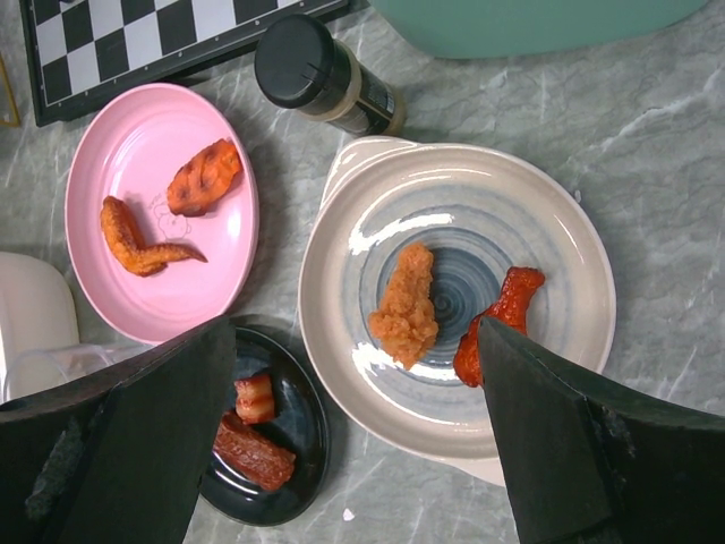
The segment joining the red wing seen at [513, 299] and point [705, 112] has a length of 135 millimeters.
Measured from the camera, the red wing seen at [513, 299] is 240 millimeters away.
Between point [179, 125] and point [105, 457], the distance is 327 millimeters.
